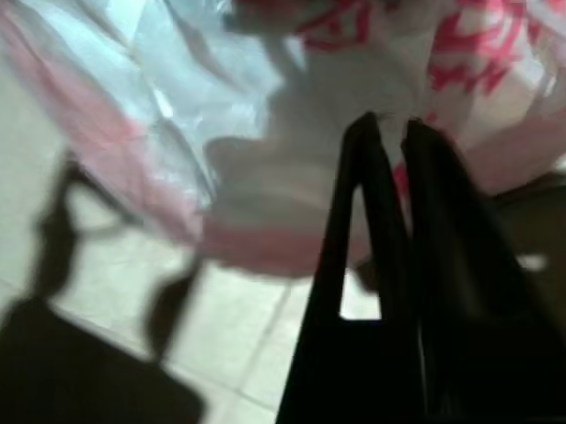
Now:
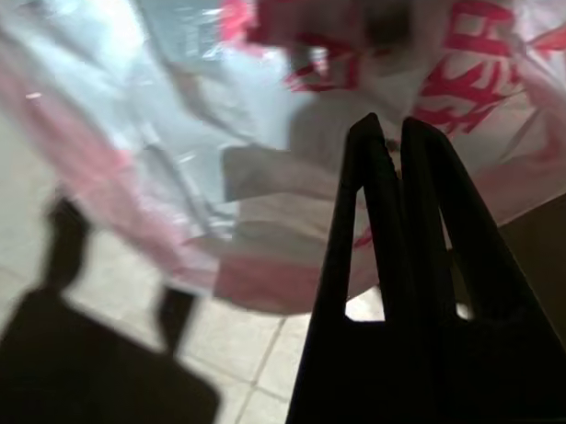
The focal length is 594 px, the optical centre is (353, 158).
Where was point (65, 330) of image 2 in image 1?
[52, 339]
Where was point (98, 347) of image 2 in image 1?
[84, 354]
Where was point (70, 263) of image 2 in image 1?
[58, 272]
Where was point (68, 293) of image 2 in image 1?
[56, 302]
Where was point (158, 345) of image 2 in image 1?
[145, 353]
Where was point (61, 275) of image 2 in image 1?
[49, 284]
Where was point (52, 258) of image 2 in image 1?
[41, 268]
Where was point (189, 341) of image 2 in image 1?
[177, 347]
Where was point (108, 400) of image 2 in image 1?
[93, 407]
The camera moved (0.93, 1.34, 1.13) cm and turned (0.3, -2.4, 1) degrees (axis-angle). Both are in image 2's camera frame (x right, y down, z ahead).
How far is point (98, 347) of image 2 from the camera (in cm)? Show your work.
Same point in image 1: (84, 354)
Lens distortion: small
With the camera's turn undone = (84, 354) rotated by (-0.3, 2.4, -1) degrees = (116, 358)
Shift in x = 116 − 98 = 18 px
Pixels from centre = 116 − 353 = -237 px
Depth = (focal length × move right − pixels from centre × move ahead) / shift = (594 × 0.93 − (-237) × 1.13) / 18 = (552.42 − (-267.81)) / 18 = 820.23 / 18 = 45.6 cm
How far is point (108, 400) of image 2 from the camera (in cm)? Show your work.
Same point in image 1: (93, 407)
Lens distortion: small
With the camera's turn undone = (93, 407) rotated by (-0.3, 2.4, -1) degrees = (126, 411)
Shift in x = 126 − 108 = 18 px
Pixels from centre = 126 − 353 = -227 px
Depth = (focal length × move right − pixels from centre × move ahead) / shift = (594 × 0.93 − (-227) × 1.13) / 18 = (552.42 − (-256.51)) / 18 = 808.93 / 18 = 44.9 cm
